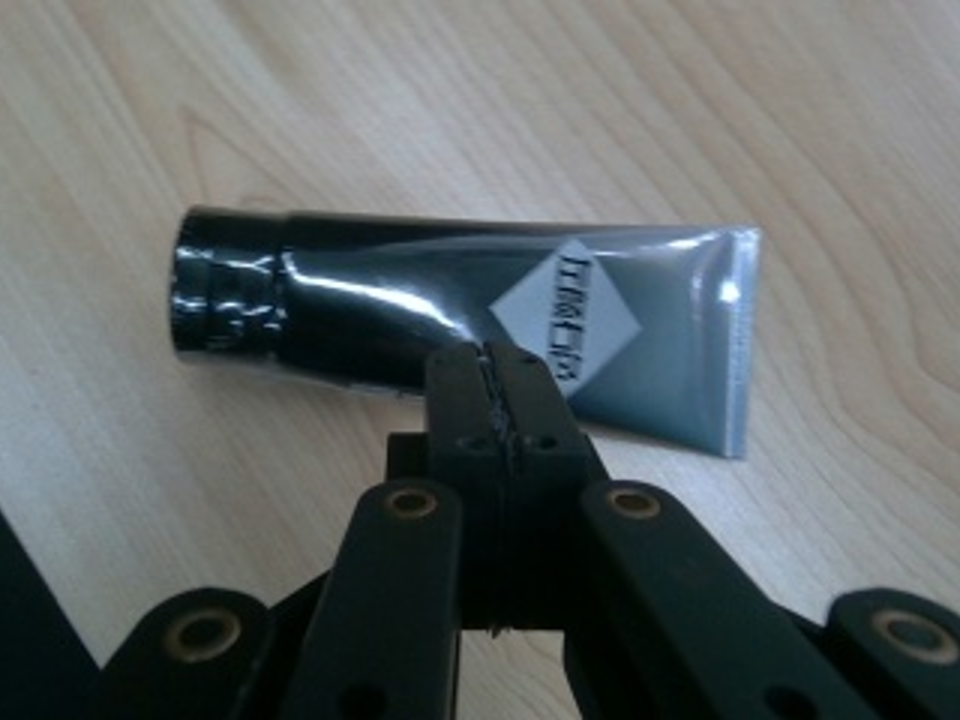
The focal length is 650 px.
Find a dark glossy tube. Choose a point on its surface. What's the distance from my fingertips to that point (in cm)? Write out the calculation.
Where the fingertips would meet: at (476, 397), depth ~ 11.2 cm
Dark glossy tube: at (391, 307), depth ~ 14.7 cm
Ahead = object depth - fingertip depth = 14.7 - 11.2 = 3.5 cm
Right of the fingertips ~ -1.6 cm
Down from the fingertips ~ -1.8 cm
Total distance = sqrt(ahead**2 + right**2 + down**2) = sqrt(3.5**2 + (-1.6)**2 + (-1.8)**2) = 4.2 cm
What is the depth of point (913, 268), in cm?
17.9
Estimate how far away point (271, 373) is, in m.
0.155
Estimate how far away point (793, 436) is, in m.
0.175
